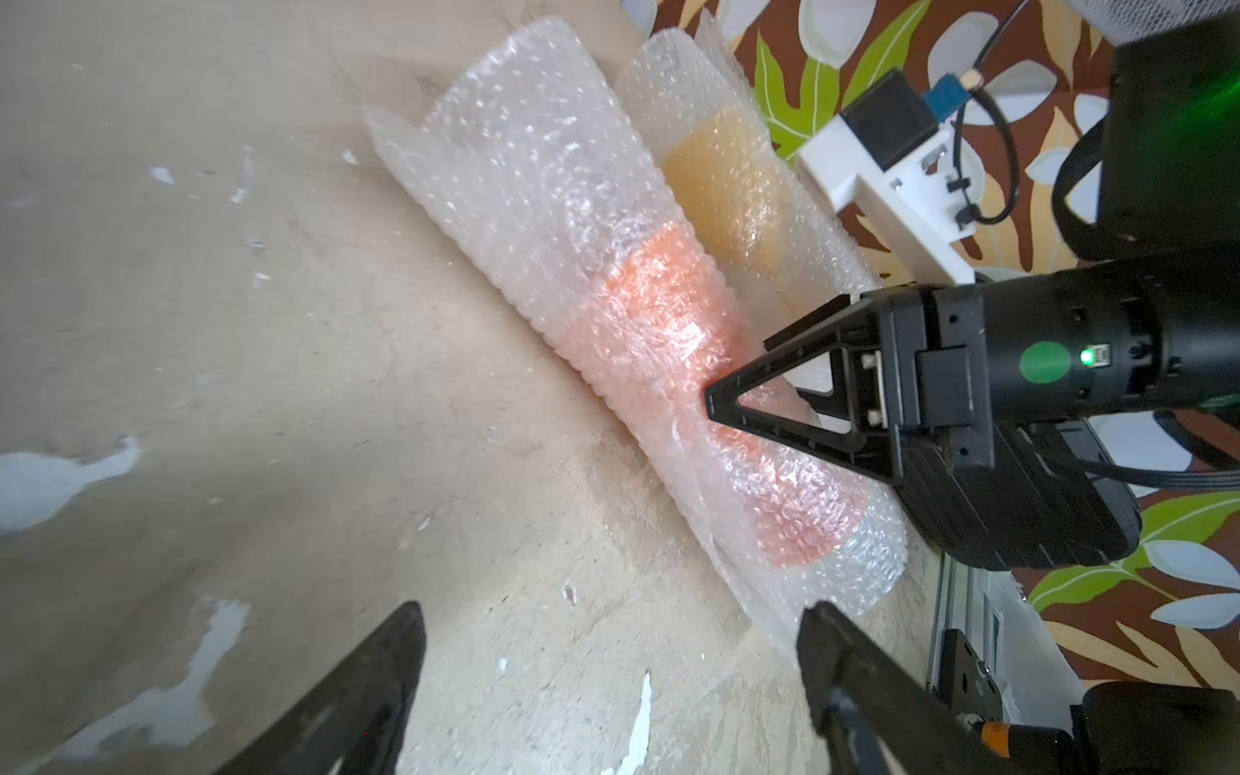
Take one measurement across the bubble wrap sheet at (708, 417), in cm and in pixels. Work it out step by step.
Physical span ≈ 29.4 cm
Edge pixels: (463, 76), (846, 610)
Span in the image = √((846 − 463)² + (610 − 76)²) = 657 px
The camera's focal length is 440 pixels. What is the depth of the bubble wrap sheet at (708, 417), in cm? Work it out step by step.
Depth = focal length × physical span ÷ span in the image = 440 × 29.4 ÷ 657 = 19.7 cm
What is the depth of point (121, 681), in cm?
11.5
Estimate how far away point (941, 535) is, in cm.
41.8
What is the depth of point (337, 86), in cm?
22.7
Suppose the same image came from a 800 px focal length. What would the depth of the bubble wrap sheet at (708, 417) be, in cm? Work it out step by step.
Depth = focal length × physical span ÷ span in the image = 800 × 29.4 ÷ 657 = 35.8 cm
